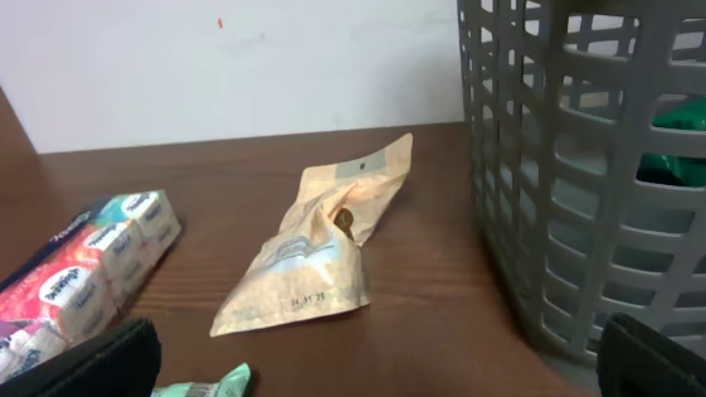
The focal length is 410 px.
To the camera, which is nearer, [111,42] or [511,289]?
[511,289]

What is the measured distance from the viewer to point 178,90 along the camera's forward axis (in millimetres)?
610

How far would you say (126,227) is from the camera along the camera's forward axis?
1.148 ft

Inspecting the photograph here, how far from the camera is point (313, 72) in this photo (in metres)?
0.59

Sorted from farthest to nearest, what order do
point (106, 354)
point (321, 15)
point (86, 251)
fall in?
point (321, 15) > point (86, 251) > point (106, 354)

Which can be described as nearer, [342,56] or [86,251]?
[86,251]

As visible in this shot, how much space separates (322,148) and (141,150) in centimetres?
30.0

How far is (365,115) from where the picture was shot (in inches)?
24.50

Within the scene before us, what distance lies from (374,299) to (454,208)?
151mm

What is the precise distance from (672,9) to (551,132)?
6.4 centimetres

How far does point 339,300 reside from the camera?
0.978ft

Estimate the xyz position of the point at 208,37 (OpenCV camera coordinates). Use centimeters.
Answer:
(-20.1, -22.4, 56.6)

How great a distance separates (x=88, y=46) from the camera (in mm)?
577

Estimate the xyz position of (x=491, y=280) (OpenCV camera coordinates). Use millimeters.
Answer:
(115, 68, 340)

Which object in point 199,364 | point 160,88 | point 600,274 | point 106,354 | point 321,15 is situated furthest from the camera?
point 160,88

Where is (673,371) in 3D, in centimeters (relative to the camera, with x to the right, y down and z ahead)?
(5.2, 2.8, 6.6)

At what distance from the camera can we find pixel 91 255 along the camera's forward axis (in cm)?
32.0

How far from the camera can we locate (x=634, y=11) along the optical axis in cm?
12.4

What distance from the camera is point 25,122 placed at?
0.65 meters

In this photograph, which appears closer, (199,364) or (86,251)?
(199,364)

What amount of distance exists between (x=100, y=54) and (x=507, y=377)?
65.1 centimetres

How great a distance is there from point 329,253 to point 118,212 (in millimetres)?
208

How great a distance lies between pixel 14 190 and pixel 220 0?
39.5cm
